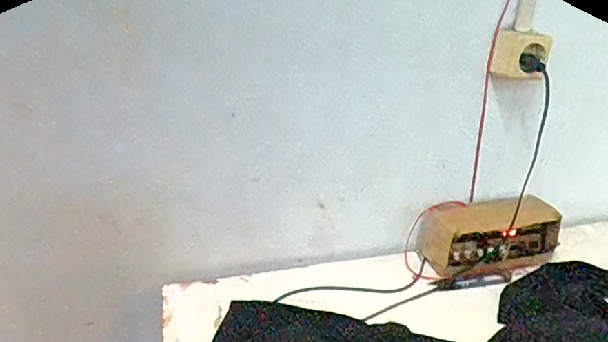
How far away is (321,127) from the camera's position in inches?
26.07

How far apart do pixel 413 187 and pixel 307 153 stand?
174 millimetres

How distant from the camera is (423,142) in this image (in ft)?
2.367

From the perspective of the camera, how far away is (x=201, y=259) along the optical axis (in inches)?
28.51

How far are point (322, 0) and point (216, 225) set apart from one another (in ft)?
1.050

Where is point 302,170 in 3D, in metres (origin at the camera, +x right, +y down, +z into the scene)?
(-0.001, 0.000, 0.676)

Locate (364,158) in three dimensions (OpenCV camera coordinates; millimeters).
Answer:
(84, -18, 708)

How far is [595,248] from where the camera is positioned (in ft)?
2.447

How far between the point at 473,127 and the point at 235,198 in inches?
13.74

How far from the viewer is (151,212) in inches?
25.57

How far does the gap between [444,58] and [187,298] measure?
463 millimetres

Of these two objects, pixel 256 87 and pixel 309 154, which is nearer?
pixel 256 87

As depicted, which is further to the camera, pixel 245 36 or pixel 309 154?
pixel 309 154

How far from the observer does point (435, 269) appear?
712mm

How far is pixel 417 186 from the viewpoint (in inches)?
29.04

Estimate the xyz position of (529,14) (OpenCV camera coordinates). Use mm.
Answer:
(292, -204, 660)

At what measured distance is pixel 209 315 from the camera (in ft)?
2.058

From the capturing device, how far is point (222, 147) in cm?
59.6

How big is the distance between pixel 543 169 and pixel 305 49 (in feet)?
1.360

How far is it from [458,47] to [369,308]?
0.363 m

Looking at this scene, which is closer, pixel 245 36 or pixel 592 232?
pixel 245 36

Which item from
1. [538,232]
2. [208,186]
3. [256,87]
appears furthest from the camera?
[538,232]

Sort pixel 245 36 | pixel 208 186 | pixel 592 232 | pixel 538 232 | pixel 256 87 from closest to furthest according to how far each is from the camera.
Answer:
pixel 245 36 < pixel 256 87 < pixel 208 186 < pixel 538 232 < pixel 592 232
